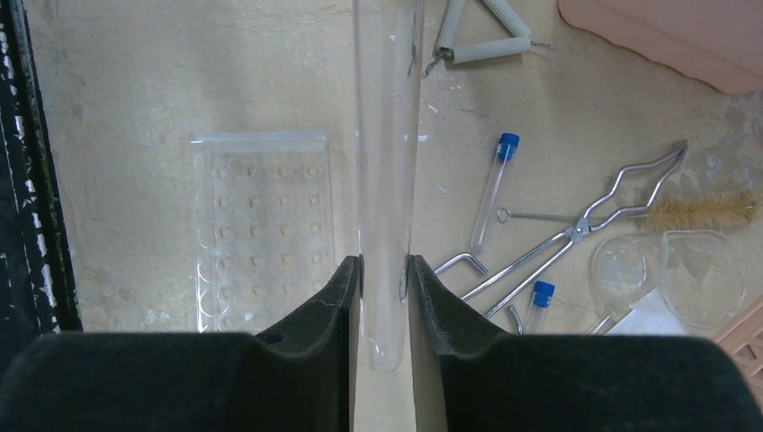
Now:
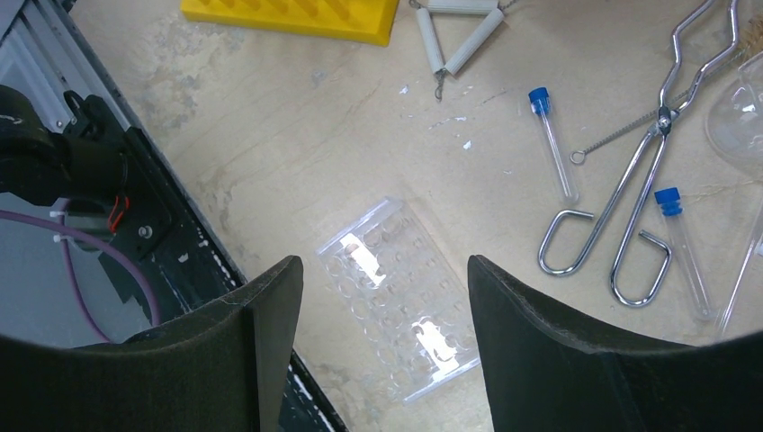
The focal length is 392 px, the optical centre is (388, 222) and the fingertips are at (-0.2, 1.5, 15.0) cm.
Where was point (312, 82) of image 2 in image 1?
out of view
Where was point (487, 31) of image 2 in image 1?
[508, 50]
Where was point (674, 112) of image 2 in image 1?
[588, 227]
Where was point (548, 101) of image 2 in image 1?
[513, 151]
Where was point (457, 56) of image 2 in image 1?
[467, 49]
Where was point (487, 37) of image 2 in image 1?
[501, 55]
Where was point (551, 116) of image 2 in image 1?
[507, 166]
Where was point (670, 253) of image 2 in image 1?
[519, 333]
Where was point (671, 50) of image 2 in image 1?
[609, 180]
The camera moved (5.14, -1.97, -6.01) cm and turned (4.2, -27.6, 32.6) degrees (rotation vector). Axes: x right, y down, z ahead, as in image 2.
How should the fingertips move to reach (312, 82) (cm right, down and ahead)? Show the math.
In image 1: out of view, so can't triangulate
Depth by eye ~ 35.2 cm
Right of the camera = (x - centre x) * depth / focal length = (312 - 388) * 35.2 / 392 = -6.8 cm
Down from the camera = (y - centre y) * depth / focal length = (82 - 222) * 35.2 / 392 = -12.6 cm
From the fingertips = (right, down, depth) - fingertips = (-6.8, -12.6, 35.2) - (-0.2, 1.5, 15.0) = (-6.6, -14.1, 20.2) cm
Between the fingers? no
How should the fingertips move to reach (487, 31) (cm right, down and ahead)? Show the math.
In image 1: (508, 50)
Lens distortion: small
Corrected for the turn = (508, 50) rotated by (-4.2, 27.6, -32.6) degrees = (603, -55)
Disparity in x = 603 - 487 = 116 px
Pixels from centre = 603 - 388 = 215 px
Depth = (focal length * move right - pixels from centre * move ahead) / disparity = (392 * 5.14 - 215 * (-6.01)) / 116 = (2014.88 - (-1292.15)) / 116 = 3307.03 / 116 = 28.5 cm
Right of the camera ~ 7.2 cm
Down from the camera ~ -14.0 cm
From the fingertips = (right, down, depth) - fingertips = (7.2, -14.0, 28.5) - (-0.2, 1.5, 15.0) = (7.4, -15.5, 13.5) cm
Between the fingers? no
